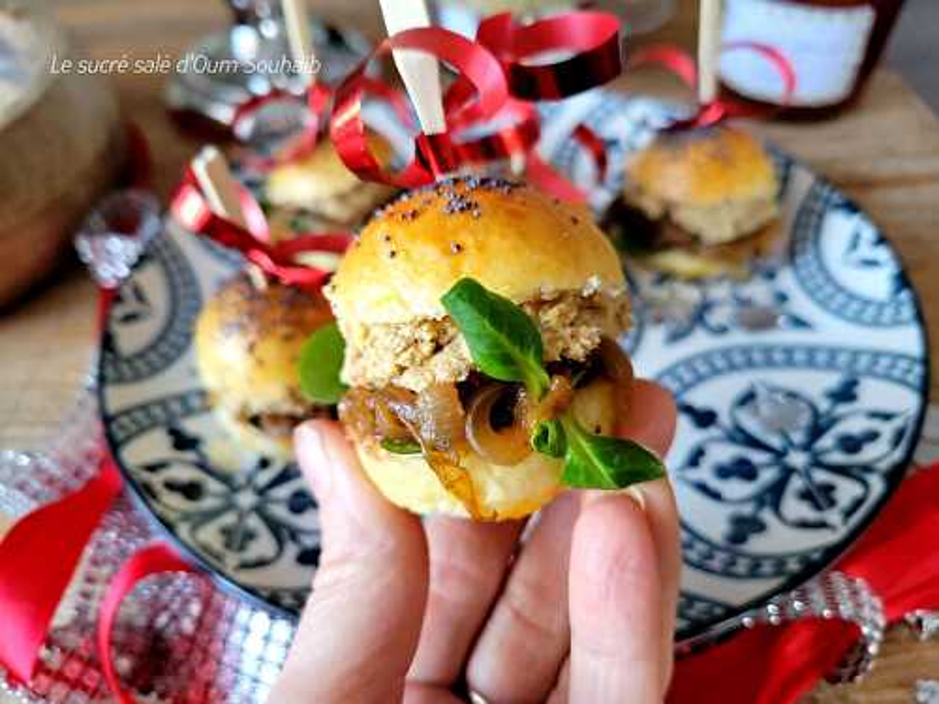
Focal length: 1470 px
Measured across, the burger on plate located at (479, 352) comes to 6.5 cm.
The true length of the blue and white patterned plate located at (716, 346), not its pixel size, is 21.5 cm.
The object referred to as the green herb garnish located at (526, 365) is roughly 4.9 cm long.
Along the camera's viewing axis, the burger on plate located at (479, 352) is 27.3 cm out.
